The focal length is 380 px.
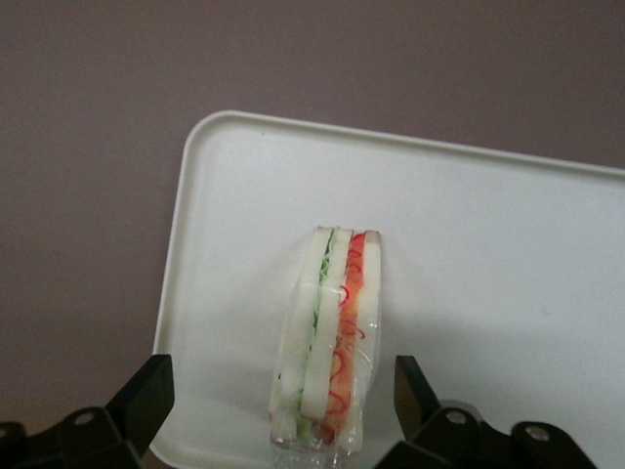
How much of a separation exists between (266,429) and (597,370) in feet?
0.802

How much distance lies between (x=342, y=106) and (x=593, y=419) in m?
0.291

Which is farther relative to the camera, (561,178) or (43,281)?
(43,281)

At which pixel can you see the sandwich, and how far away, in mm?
(330, 342), 207 mm

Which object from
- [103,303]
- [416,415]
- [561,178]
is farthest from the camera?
[103,303]

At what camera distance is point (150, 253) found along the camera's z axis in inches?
11.41

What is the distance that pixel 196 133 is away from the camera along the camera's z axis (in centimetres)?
27.5

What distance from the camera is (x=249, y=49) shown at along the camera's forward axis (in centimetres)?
28.5

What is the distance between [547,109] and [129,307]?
34.5 centimetres

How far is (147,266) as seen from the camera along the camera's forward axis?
0.290 m

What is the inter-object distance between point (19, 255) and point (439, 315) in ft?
1.072

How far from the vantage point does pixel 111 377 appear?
0.957ft

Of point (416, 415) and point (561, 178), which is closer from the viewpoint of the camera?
point (416, 415)

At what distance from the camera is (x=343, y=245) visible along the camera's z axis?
0.263 meters

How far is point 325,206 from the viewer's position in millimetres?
280

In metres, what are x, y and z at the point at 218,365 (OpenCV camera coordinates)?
(-0.073, 0.095, 0.284)

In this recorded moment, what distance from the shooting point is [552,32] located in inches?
10.75

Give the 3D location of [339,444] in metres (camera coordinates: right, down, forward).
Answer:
(0.012, 0.100, 0.184)
